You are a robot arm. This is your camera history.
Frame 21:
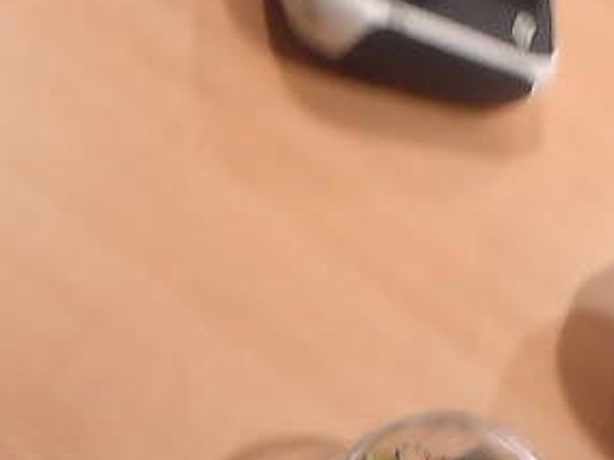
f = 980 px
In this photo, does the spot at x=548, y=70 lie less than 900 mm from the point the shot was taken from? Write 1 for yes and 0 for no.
1

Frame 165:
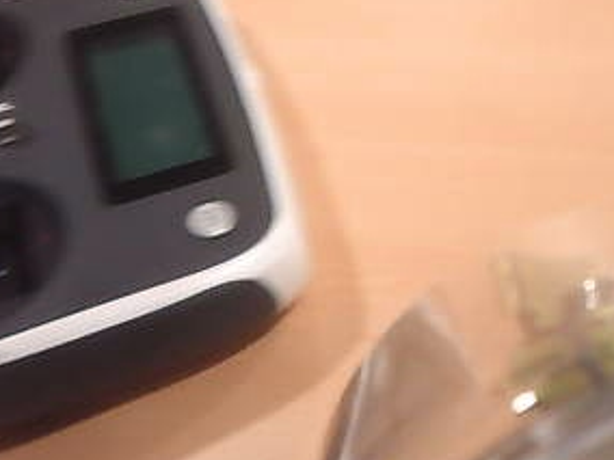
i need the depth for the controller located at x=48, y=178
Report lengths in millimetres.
334 mm

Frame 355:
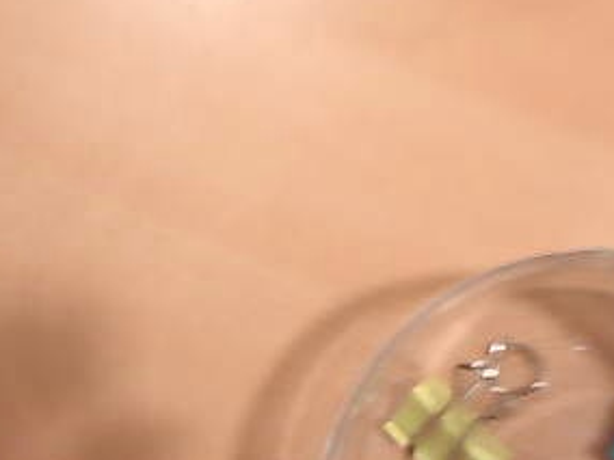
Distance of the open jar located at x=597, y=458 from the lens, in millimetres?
224 mm

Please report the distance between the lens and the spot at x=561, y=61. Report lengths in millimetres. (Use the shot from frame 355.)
236 mm

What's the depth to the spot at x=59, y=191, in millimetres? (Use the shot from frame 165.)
330 mm

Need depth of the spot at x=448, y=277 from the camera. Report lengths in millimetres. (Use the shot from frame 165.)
343 mm

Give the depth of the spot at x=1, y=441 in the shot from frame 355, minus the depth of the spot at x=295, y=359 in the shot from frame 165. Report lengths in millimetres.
-92 mm

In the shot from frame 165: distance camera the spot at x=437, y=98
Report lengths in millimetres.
382 mm

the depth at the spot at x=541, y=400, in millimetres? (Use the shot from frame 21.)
428 mm

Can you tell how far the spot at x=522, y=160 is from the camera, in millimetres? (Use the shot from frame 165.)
360 mm

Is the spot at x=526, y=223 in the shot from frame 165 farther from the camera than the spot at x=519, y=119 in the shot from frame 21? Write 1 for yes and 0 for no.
0

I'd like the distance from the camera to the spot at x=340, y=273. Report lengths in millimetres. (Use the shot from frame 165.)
353 mm

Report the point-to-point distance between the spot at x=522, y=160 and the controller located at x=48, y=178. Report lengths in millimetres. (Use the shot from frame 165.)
168 mm

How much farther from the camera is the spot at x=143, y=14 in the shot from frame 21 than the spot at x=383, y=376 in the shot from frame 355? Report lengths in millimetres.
198 mm

